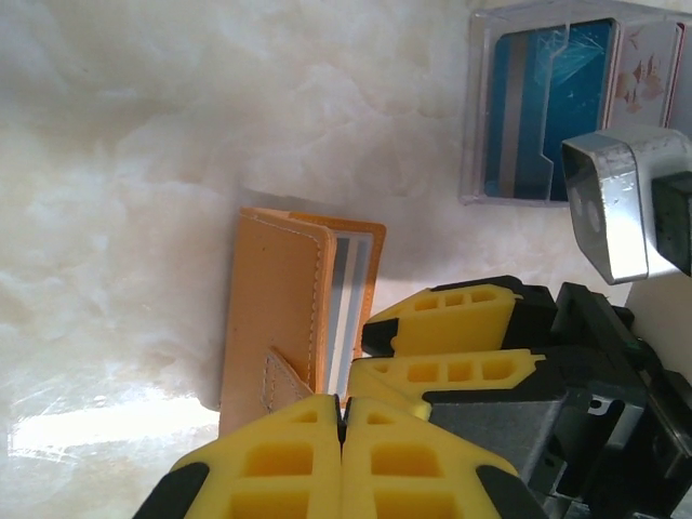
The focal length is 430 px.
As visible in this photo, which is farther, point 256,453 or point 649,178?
point 649,178

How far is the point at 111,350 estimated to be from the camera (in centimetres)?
17.2

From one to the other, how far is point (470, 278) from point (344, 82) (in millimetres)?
145

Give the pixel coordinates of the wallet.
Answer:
(276, 314)

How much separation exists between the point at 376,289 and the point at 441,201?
0.064 m

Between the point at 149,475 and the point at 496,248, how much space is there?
0.235 m

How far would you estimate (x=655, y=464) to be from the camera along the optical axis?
114 mm

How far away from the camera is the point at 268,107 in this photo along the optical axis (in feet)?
0.604

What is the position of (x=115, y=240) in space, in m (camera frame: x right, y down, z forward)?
(-0.087, -0.009, 0.165)

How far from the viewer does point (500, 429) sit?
0.119m

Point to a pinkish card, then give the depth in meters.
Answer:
(648, 75), 0.217 meters

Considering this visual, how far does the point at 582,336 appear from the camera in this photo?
5.75 inches

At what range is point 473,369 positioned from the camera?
132mm

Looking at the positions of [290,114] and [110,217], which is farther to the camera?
[290,114]

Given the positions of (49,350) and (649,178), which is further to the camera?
(49,350)

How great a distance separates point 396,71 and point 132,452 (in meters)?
0.217

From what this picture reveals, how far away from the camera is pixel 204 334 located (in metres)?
0.191

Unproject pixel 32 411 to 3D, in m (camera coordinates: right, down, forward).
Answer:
(-0.118, 0.057, 0.162)

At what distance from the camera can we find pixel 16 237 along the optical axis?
0.487 ft

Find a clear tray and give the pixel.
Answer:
[476, 109]
